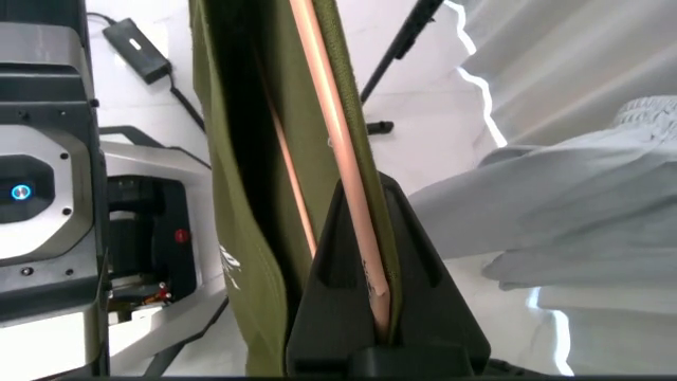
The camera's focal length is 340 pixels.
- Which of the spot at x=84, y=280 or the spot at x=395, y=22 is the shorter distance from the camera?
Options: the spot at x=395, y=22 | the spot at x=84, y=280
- the spot at x=84, y=280
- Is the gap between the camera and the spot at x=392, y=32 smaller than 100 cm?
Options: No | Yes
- No
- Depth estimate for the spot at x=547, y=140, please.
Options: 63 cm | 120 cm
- 120 cm
